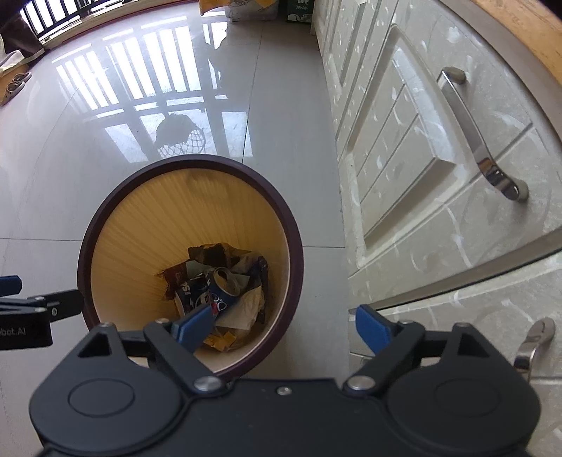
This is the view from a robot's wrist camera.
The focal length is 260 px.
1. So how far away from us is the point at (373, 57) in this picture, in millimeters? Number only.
276
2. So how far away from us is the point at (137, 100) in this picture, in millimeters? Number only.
650
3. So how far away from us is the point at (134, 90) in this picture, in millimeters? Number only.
670
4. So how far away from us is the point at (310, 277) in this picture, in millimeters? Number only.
499
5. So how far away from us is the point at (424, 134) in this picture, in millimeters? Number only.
188
